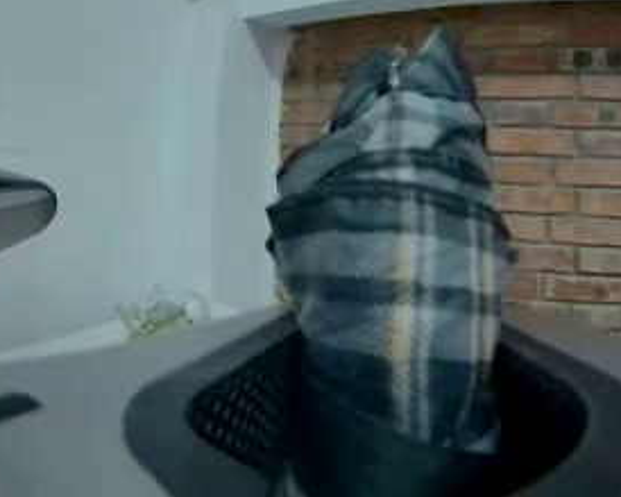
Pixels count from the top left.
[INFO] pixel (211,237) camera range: 0.798 m.
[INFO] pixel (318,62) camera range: 0.782 m.
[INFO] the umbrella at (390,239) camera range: 0.074 m.
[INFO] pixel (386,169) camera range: 0.073 m.
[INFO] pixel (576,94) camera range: 0.488 m.
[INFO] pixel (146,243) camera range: 0.821 m.
